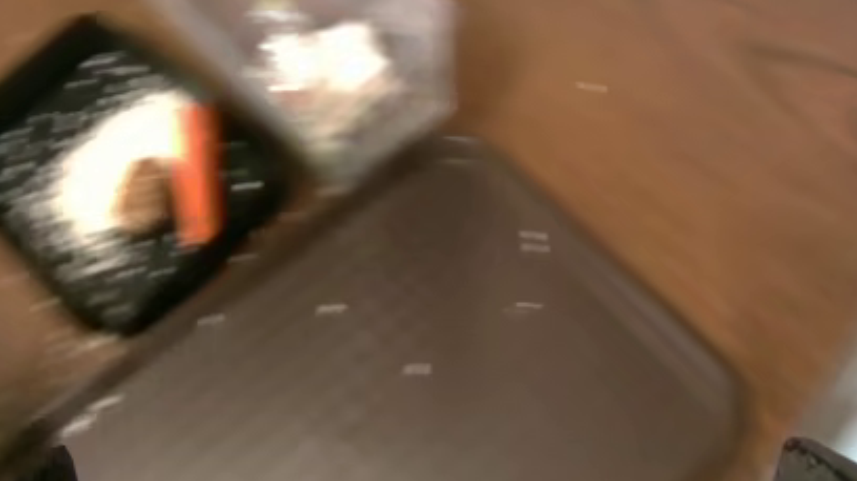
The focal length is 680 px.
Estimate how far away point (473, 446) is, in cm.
41.2
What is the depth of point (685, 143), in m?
0.488
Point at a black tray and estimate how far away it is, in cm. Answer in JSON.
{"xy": [5, 141], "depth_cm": 58.5}
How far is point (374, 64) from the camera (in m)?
0.537
